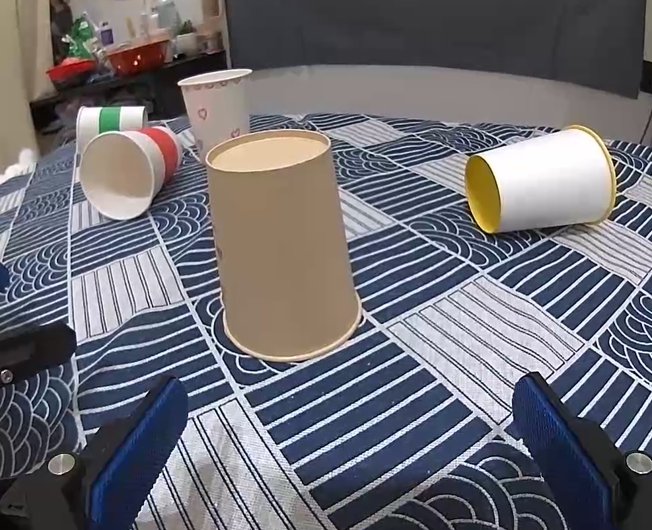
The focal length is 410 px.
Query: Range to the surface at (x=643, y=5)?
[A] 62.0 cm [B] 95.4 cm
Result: A
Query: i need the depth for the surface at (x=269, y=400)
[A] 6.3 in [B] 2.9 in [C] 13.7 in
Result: A
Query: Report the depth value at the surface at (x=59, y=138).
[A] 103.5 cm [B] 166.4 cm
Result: A
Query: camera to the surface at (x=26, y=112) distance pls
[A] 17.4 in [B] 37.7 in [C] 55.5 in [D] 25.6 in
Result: B
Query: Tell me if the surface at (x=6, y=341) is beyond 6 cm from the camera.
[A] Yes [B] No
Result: A
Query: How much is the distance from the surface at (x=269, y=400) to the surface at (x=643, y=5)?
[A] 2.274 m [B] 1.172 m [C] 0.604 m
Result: B
